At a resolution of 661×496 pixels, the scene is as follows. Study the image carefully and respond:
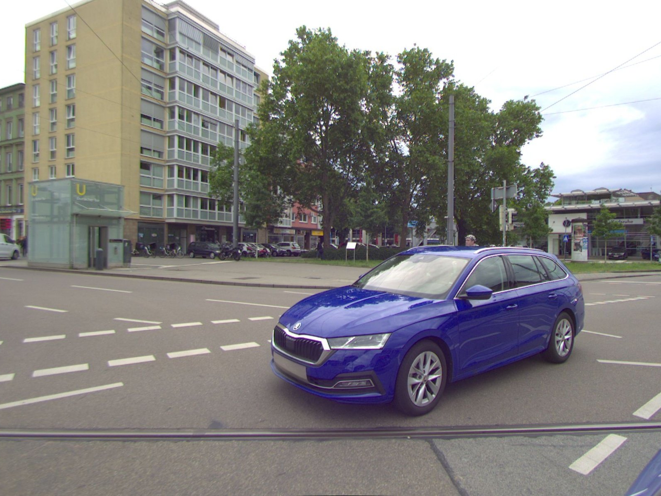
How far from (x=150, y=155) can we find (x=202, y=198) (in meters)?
7.06

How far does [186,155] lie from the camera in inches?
1600

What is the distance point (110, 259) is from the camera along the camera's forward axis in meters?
22.0

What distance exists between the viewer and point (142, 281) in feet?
51.0

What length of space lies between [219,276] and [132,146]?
82.9ft

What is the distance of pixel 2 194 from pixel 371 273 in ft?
179

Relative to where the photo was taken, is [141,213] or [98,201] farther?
[141,213]

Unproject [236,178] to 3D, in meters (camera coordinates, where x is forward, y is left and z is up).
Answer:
(32.64, 7.40, 5.26)

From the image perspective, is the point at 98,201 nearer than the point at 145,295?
No

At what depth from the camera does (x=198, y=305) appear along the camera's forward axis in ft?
31.1

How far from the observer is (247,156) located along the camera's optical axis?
40742 mm

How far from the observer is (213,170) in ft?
119

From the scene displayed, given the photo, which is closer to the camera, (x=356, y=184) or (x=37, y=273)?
(x=37, y=273)

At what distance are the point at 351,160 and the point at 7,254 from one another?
29.3 metres

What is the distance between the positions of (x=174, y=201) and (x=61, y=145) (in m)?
12.1

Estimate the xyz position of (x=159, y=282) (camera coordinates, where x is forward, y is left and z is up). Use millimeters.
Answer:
(15335, 6270, -1201)

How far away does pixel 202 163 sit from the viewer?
4247 centimetres

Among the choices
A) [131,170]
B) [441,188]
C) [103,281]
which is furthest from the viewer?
[441,188]

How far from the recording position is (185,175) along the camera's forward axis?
4234cm

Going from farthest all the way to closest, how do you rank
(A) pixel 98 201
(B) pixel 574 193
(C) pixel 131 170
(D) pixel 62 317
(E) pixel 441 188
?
(B) pixel 574 193, (E) pixel 441 188, (C) pixel 131 170, (A) pixel 98 201, (D) pixel 62 317

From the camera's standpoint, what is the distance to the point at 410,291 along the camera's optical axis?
4.34m

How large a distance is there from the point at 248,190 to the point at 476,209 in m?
21.7

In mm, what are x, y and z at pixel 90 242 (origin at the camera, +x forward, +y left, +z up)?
(21329, 12162, 270)
